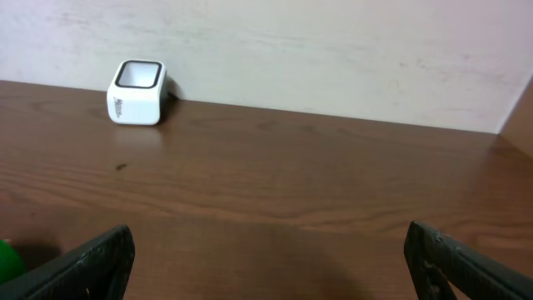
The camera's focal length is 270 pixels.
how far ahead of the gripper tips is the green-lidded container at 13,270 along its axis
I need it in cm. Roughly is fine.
Around 8 cm to go.
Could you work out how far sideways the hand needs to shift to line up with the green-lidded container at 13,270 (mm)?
I'd say 197 mm left.
